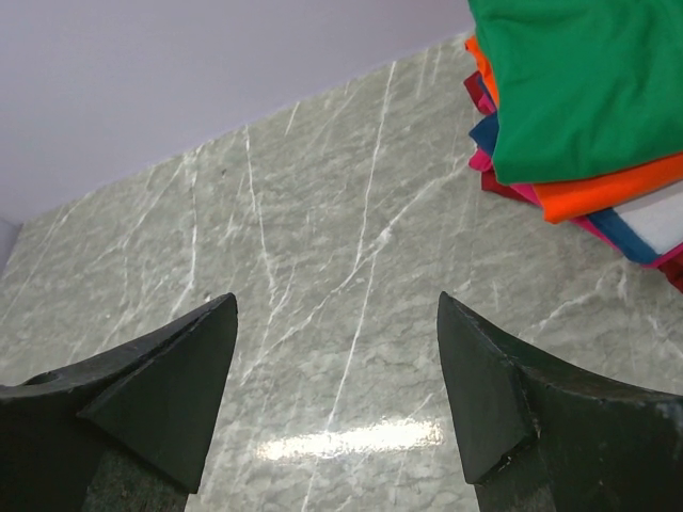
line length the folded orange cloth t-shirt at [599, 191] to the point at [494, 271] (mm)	122
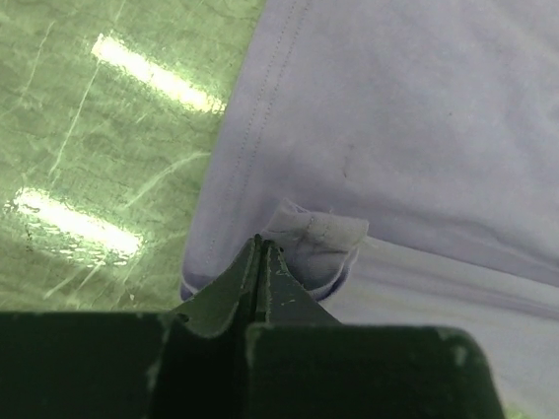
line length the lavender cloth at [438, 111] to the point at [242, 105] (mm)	104
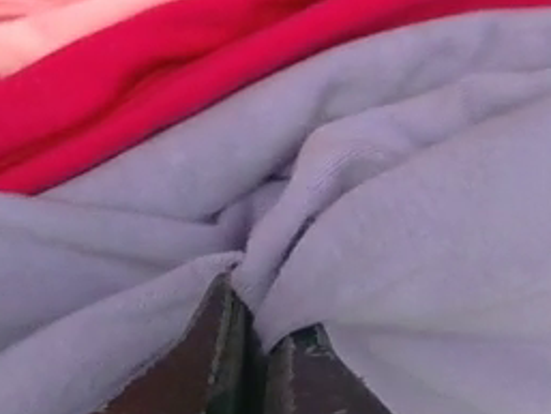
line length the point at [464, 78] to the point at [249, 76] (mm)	41
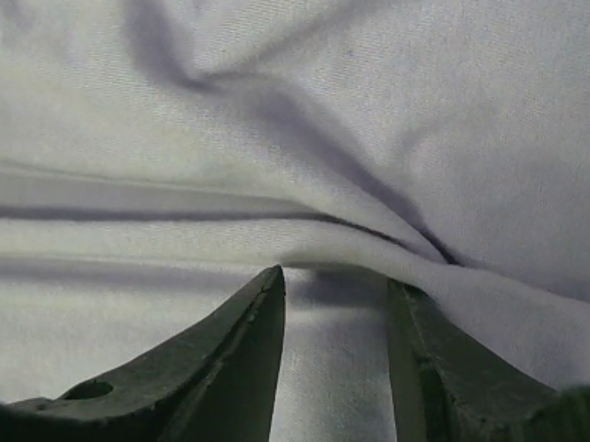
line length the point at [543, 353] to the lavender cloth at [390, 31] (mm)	83
